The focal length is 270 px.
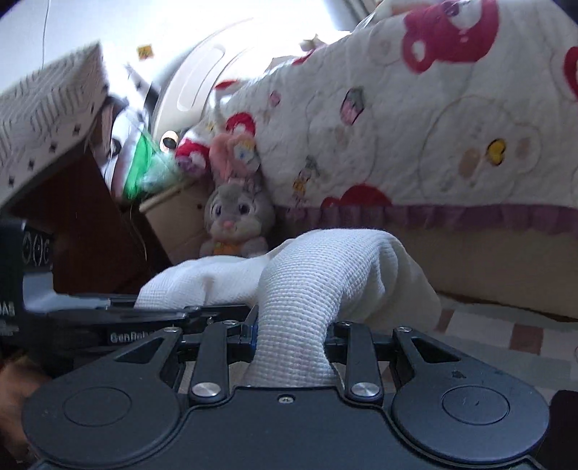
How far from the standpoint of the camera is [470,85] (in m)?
0.272

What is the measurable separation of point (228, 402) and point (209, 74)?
3.894ft

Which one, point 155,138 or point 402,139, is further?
point 155,138

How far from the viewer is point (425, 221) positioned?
450 mm

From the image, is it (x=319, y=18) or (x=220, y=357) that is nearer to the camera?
(x=220, y=357)

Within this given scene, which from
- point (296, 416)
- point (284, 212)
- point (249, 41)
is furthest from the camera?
point (249, 41)

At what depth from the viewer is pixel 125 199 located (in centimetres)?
66.9

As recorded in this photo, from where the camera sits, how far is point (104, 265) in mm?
478

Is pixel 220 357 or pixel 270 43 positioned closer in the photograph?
pixel 220 357

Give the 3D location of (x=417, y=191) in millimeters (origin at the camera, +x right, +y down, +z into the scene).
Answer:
(238, -101, 434)

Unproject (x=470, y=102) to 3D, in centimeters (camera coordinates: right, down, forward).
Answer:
(27.9, -21.8, 28.7)

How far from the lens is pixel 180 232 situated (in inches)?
31.10

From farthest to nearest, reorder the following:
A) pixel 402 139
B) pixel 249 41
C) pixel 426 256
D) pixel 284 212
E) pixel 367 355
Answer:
pixel 249 41, pixel 284 212, pixel 426 256, pixel 402 139, pixel 367 355

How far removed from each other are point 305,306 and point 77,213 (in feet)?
1.796

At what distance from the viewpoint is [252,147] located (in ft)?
2.313

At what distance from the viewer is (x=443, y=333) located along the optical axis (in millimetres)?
408

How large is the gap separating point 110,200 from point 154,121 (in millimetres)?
568

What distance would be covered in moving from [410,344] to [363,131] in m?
0.477

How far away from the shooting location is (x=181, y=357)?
0.260ft

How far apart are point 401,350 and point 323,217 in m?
0.593

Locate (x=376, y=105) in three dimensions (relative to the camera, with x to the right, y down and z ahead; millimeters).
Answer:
(168, -258, 417)

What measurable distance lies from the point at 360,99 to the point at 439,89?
0.162m

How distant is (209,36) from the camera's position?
2.853ft
